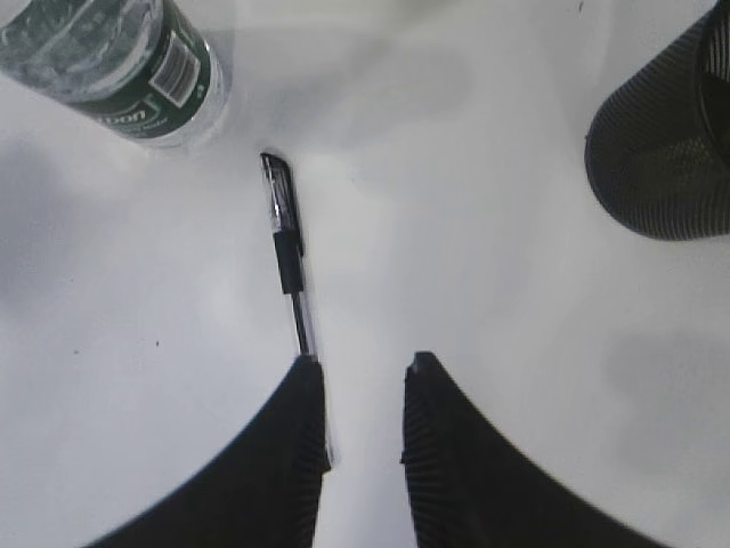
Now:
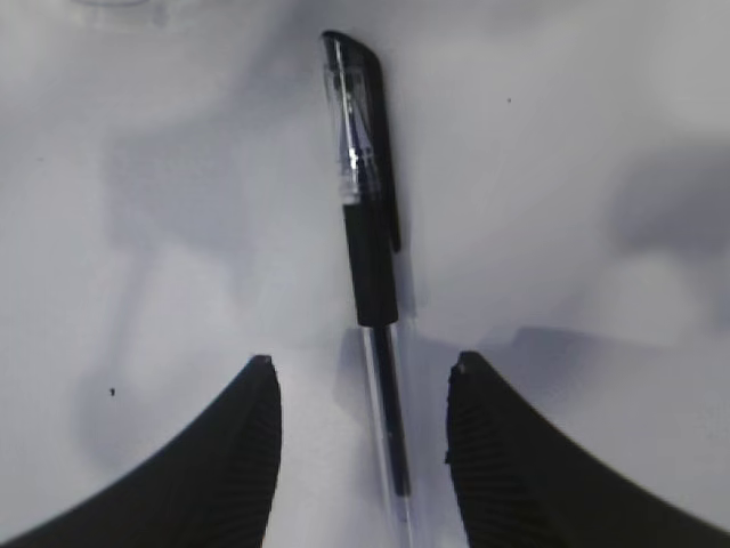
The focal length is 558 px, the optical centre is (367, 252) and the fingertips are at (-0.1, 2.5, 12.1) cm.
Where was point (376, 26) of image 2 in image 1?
[287, 150]
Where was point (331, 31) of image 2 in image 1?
[264, 153]
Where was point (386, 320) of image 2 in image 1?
[296, 289]
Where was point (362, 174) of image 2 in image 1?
[281, 217]
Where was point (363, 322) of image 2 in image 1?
[285, 292]
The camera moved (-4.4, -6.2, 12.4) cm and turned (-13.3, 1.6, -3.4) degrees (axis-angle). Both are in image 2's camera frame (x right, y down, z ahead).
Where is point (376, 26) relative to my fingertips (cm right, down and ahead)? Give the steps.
Same point in image 1: (287, 150)
Lens distortion: small
Without the rotation = (287, 150) rotated by (13.3, -1.6, 3.4) degrees = (275, 1)
Disparity in x = 275 − 376 = -101 px
Pixels from centre = 275 − 367 = -92 px
Depth = (focal length × move right − pixels from centre × move ahead) / disparity = (558 × (-4.4) − (-92) × 12.4) / (-101) = (-2455.2 − (-1140.8)) / (-101) = -1314.4 / (-101) = 13.0 cm
Right of the camera = (x − centre x) × depth / focal length = (376 − 367) × 13.0 / 558 = 0.2 cm
Down from the camera = (y − centre y) × depth / focal length = (26 − 252) × 13.0 / 558 = -5.3 cm
From the fingertips = (right, down, depth) − fingertips = (0.2, -5.3, 13.0) − (-0.1, 2.5, 12.1) = (0.3, -7.8, 0.9) cm
Is that point where the fingertips would close? no
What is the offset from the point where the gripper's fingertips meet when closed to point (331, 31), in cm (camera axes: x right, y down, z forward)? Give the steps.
Same point in image 1: (264, 153)
Lens distortion: small
Without the rotation = (264, 153) rotated by (13.3, -1.6, 3.4) degrees = (250, 3)
Disparity in x = 250 − 331 = -81 px
Pixels from centre = 250 − 367 = -117 px
Depth = (focal length × move right − pixels from centre × move ahead) / disparity = (558 × (-4.4) − (-117) × 12.4) / (-81) = (-2455.2 − (-1450.8)) / (-81) = -1004.4 / (-81) = 12.4 cm
Right of the camera = (x − centre x) × depth / focal length = (331 − 367) × 12.4 / 558 = -0.8 cm
Down from the camera = (y − centre y) × depth / focal length = (31 − 252) × 12.4 / 558 = -4.9 cm
From the fingertips = (right, down, depth) − fingertips = (-0.8, -4.9, 12.4) − (-0.1, 2.5, 12.1) = (-0.7, -7.4, 0.3) cm
Is that point where the fingertips would close? no
